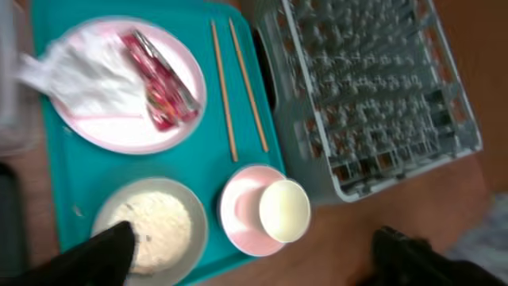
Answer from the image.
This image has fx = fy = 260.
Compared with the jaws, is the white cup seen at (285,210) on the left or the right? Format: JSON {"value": "right"}
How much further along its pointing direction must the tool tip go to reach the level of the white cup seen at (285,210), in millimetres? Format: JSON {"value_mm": 193}
